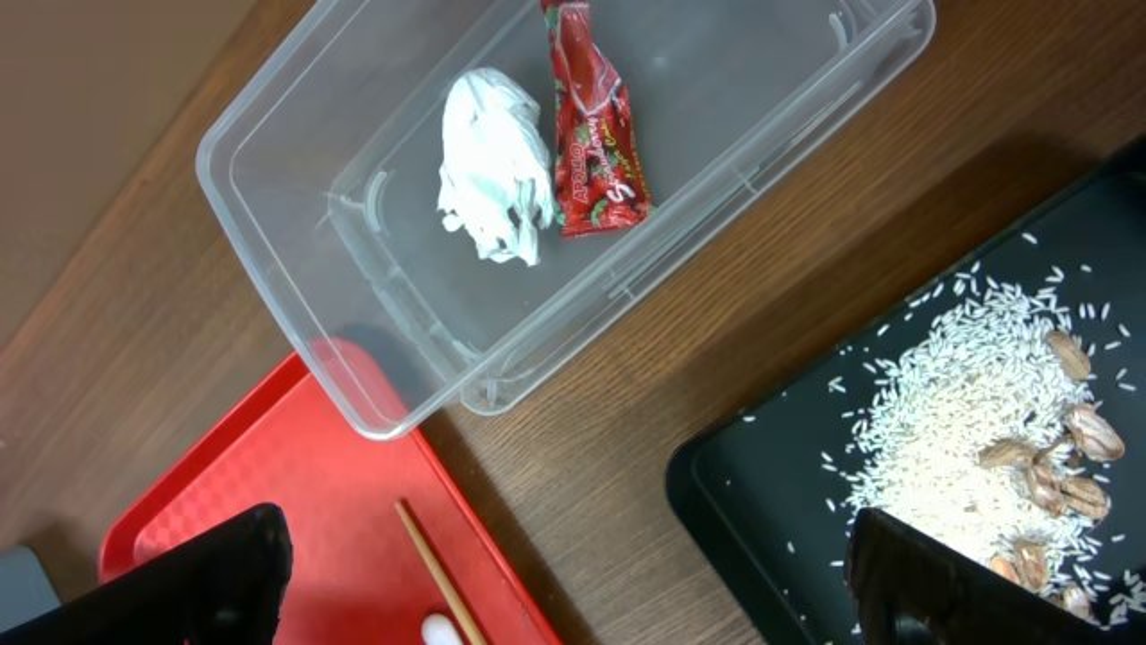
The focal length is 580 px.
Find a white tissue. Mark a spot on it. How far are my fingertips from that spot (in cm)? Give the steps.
Where the fingertips would meet: pixel (566, 534), depth ≈ 9.5 cm
White tissue: pixel (495, 162), depth ≈ 31.9 cm
Forward = object depth - fingertip depth = 31.9 - 9.5 = 22.4 cm
Right of the fingertips ≈ -4.0 cm
Down from the fingertips ≈ -12.2 cm
Total distance = √(forward² + right² + down²) = √(22.4² + (-4.0)² + (-12.2)²) = 25.8 cm
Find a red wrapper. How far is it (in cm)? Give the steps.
Pixel: (602, 190)
Edge pixels: (557, 118), (630, 109)
Apparent size = √((630 - 557)² + (118 - 109)²) = 74 px
Actual size ≈ 4.0 cm
Depth = focal length · actual size / apparent size = 580 · 4.0 / 74 = 31.4 cm
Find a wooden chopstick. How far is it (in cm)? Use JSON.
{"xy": [455, 601], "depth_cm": 35.1}
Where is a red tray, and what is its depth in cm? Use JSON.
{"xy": [283, 455], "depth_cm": 39.4}
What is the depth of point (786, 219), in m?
0.302
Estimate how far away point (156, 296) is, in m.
0.437
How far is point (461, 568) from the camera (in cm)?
35.4
